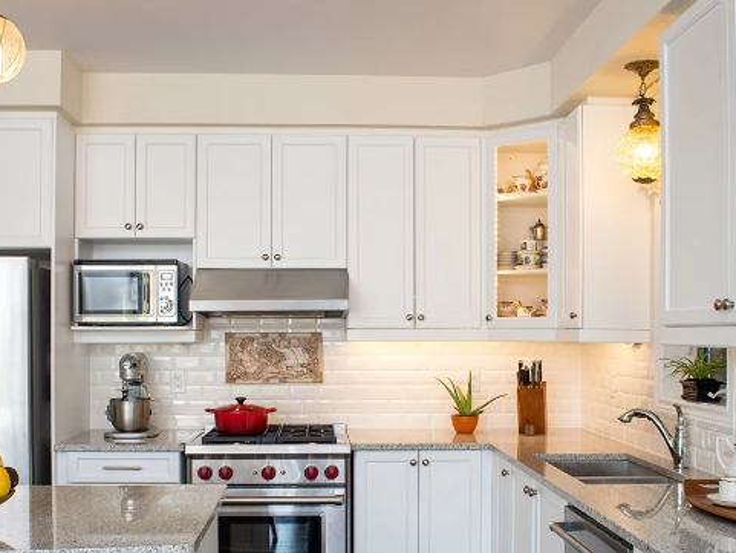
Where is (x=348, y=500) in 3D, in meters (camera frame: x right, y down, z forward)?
(-0.09, 1.03, 4.16)

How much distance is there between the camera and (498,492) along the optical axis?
4.07 metres

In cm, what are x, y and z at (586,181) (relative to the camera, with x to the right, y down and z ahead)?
(96, -42, 395)

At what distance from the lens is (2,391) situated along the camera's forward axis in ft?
13.4

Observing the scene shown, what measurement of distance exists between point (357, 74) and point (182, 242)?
1.25 meters

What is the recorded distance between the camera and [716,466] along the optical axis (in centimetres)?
322

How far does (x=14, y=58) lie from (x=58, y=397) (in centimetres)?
236

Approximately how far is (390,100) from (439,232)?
0.71 m

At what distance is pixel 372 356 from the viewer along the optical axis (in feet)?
16.0

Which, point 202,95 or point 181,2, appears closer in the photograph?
point 181,2

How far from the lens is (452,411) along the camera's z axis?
4.86 meters

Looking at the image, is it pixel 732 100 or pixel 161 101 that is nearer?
pixel 732 100

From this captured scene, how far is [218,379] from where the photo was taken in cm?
487

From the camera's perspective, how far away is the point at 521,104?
14.4 ft

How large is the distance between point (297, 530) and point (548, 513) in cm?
133

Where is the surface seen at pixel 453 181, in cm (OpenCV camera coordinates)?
(44, -48, 458)

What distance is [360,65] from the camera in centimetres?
438

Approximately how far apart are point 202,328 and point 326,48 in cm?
163

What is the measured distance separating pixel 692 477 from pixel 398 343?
1.97 meters

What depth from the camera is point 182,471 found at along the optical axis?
4.20 metres

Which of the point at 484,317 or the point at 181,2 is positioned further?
the point at 484,317

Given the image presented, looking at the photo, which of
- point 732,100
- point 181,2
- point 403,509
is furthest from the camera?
point 403,509

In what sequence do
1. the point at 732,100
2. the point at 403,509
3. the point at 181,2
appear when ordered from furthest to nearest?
the point at 403,509, the point at 181,2, the point at 732,100
